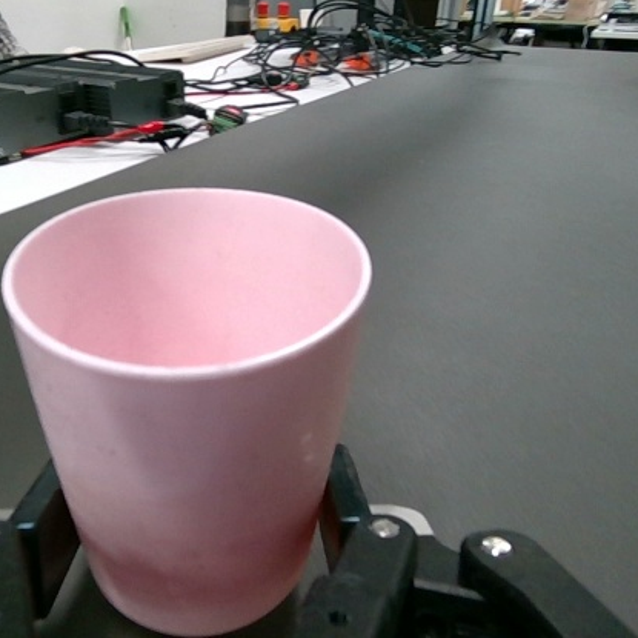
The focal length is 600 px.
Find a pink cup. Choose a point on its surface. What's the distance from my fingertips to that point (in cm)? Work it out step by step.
Where the fingertips would meet: at (204, 500), depth ≈ 16.4 cm
Pink cup: at (183, 319), depth ≈ 15.4 cm
Forward = object depth − fingertip depth = 15.4 − 16.4 = -1.0 cm
Right of the fingertips ≈ -0.5 cm
Down from the fingertips ≈ -5.1 cm
Total distance = √(forward² + right² + down²) = √((-1.0)² + (-0.5)² + (-5.1)²) = 5.2 cm
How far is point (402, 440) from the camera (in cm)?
20.1
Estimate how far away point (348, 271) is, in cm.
12.4
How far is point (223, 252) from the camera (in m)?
0.147
